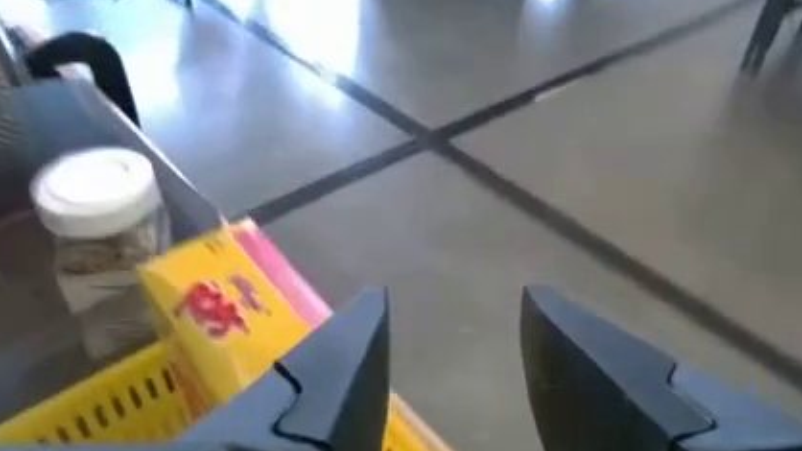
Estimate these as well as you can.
Q: In 3D, how far are the fingertips from the white-capped jar at [98, 217]?
A: 18.4 centimeters
Q: Which way is the yellow packet at [225, 311] from the gripper, left or right?
A: left
Q: How much does the wrist need to advance for the fingertips to be even with the yellow packet at [225, 311]?
A: 6.0 centimeters
